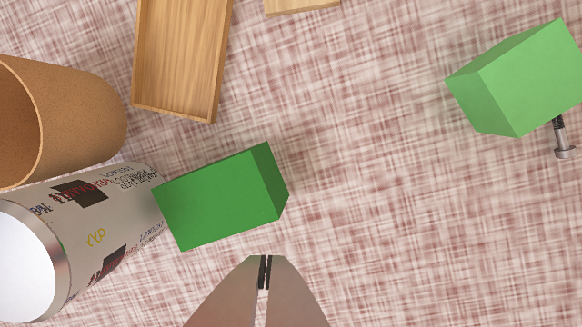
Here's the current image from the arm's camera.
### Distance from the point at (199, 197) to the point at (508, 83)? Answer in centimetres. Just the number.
19.8

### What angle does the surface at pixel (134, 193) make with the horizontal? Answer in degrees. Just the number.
90

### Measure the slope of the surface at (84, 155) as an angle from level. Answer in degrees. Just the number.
88

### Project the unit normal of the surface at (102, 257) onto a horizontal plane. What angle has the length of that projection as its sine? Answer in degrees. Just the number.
90

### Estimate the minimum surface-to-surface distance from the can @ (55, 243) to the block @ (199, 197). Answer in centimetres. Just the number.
1.9

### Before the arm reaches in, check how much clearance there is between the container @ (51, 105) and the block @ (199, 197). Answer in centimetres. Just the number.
6.0

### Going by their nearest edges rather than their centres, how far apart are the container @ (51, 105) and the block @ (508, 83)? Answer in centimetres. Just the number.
25.3

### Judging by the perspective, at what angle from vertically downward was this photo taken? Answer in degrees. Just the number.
13

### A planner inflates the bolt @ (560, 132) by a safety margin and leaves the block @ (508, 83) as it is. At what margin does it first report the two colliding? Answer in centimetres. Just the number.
0.4

